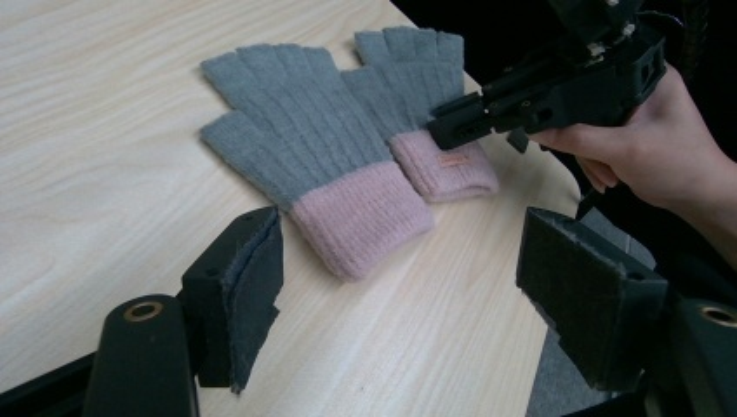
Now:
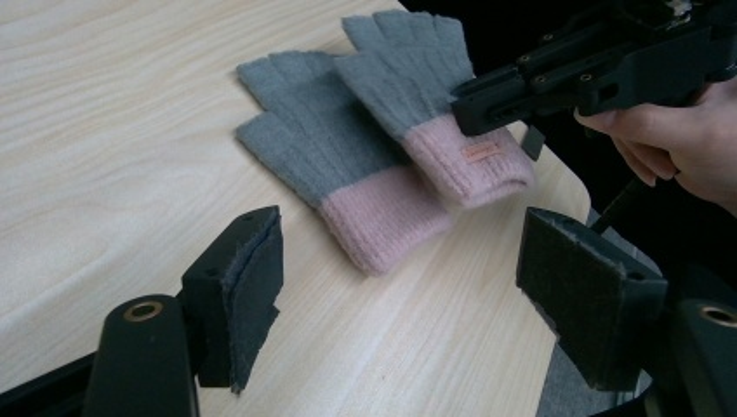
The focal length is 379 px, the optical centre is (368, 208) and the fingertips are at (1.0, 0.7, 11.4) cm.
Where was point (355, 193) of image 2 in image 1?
[329, 195]
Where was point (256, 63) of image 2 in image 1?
[222, 58]
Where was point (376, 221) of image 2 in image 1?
[351, 223]
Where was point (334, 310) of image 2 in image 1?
[309, 319]
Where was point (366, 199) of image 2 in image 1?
[341, 200]
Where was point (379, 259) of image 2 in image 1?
[355, 265]
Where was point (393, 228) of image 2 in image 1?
[370, 230]
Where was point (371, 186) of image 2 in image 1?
[346, 186]
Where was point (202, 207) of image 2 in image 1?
[164, 215]
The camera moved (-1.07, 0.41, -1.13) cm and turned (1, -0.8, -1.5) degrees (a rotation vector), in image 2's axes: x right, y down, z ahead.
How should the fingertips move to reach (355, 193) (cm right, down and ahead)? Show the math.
Match in image 1: (329, 195)
Lens distortion: small
Corrected for the turn = (329, 195) rotated by (-1, 0.8, 1.5) degrees = (335, 201)
Shift in x = 335 - 355 = -20 px
Pixels from centre = 335 - 368 = -33 px
Depth = (focal length · move right - pixels from centre · move ahead) / shift = (379 · (-1.07) - (-33) · (-1.13)) / (-20) = (-405.53 - 37.29) / (-20) = -442.82 / (-20) = 22.1 cm
Right of the camera = (x - centre x) · depth / focal length = (355 - 368) · 22.1 / 379 = -0.8 cm
Down from the camera = (y - centre y) · depth / focal length = (193 - 208) · 22.1 / 379 = -0.9 cm
Offset = (right, down, depth) - fingertips = (-0.8, -0.9, 22.1) - (1.0, 0.7, 11.4) = (-1.8, -1.6, 10.7) cm
Between the fingers? no
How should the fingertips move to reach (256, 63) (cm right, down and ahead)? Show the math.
Match in image 1: (222, 58)
Lens distortion: small
Corrected for the turn = (222, 58) rotated by (-1, 0.8, 1.5) degrees = (233, 63)
Shift in x = 233 - 256 = -23 px
Pixels from centre = 233 - 368 = -135 px
Depth = (focal length · move right - pixels from centre · move ahead) / shift = (379 · (-1.07) - (-135) · (-1.13)) / (-23) = (-405.53 - 152.55) / (-23) = -558.08 / (-23) = 24.3 cm
Right of the camera ≈ -7.3 cm
Down from the camera ≈ -9.4 cm
Offset = (right, down, depth) - fingertips = (-7.3, -9.4, 24.3) - (1.0, 0.7, 11.4) = (-8.3, -10.1, 12.9) cm
Between the fingers? no
